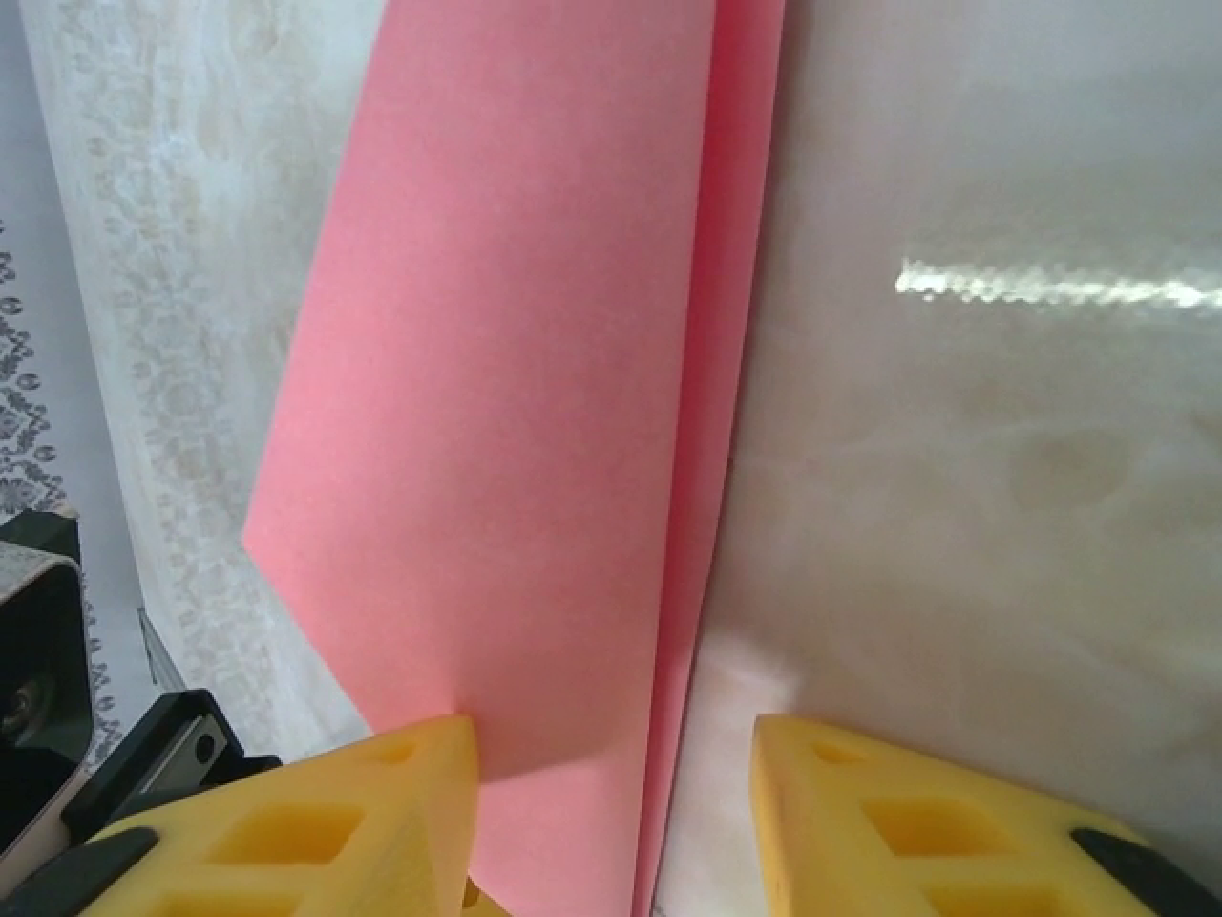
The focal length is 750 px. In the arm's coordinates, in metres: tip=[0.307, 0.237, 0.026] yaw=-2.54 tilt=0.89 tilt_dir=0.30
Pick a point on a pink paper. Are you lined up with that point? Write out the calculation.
Pink paper: at (461, 507)
Spot straight below the gripper: (690, 713)
Error right in the image ≈ -0.026 m
Error up in the image ≈ 0.028 m
Image right, in the arm's axes = (cos(yaw), sin(yaw)) = (cos(-2.54), sin(-2.54)) = (-0.824, -0.566)
Image up, in the arm's axes = (-sin(yaw), cos(yaw)) = (0.566, -0.824)
Move = error right × image right + error up × image up = -0.026 × (-0.824, -0.566) + 0.028 × (0.566, -0.824) = (0.037, -0.008) m
New position = tip + move = (0.307, 0.237) + (0.037, -0.008) = (0.344, 0.229) m
Length of the move = √(0.037² + (-0.008)²) = 0.038 m
Lined up (within 0.02 m)? 0.038 ≥ 0.02, so no
